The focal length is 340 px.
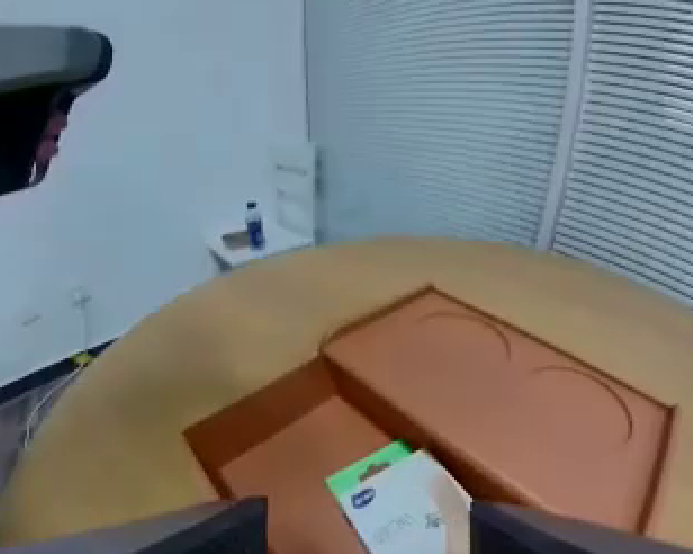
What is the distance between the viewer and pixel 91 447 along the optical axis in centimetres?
24.7

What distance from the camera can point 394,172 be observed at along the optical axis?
120.5 cm

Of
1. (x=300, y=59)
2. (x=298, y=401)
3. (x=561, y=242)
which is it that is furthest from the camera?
(x=300, y=59)

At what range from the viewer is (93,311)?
1473mm

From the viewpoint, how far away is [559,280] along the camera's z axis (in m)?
0.56

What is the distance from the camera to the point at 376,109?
118.8 centimetres

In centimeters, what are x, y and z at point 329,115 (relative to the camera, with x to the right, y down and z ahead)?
(-7.6, -67.8, 140.8)

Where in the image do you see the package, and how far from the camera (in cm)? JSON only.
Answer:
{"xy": [403, 528], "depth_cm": 16.7}

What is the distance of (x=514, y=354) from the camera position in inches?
9.99

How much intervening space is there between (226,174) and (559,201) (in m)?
1.47

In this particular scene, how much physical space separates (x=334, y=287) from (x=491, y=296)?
0.24 m

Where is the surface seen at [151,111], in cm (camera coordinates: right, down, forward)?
(-84.2, -74.0, 136.1)

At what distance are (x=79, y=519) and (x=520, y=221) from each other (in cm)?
102.2

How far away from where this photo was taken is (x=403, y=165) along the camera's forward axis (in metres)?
1.16

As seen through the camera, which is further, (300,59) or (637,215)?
(300,59)

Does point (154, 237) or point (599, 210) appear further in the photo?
point (154, 237)

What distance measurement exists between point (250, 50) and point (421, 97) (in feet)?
3.17

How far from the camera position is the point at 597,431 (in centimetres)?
18.2
